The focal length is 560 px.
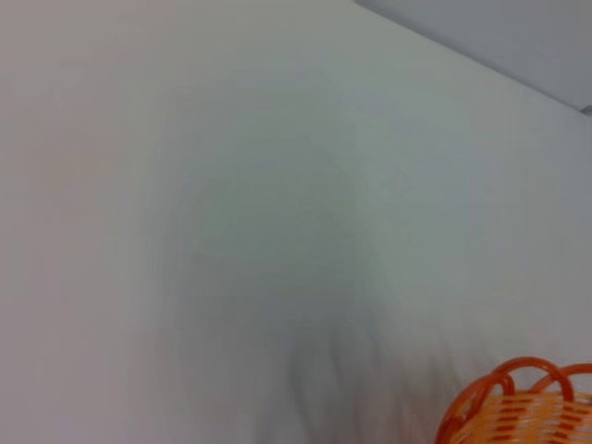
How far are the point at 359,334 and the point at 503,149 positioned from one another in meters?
0.219

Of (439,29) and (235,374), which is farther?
(439,29)

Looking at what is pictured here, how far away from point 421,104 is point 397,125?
4.0 centimetres

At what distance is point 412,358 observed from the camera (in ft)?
0.771

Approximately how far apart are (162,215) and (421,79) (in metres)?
0.235

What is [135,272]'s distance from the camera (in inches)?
7.31

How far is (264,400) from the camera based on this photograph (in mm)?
187

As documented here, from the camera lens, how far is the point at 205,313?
19.2 cm

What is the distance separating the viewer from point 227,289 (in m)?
0.202

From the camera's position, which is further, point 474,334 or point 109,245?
point 474,334

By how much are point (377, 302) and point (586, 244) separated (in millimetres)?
211

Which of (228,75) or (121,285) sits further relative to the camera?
(228,75)

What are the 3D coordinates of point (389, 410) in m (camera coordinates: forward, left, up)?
(0.214, -0.038, -0.070)

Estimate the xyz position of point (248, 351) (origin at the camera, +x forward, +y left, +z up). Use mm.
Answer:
(194, 14, -44)

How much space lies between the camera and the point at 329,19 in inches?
13.74

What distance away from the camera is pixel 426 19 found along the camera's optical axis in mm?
419

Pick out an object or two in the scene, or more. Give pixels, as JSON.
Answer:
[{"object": "basket", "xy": [519, 408]}]

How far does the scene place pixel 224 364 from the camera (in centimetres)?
18.6
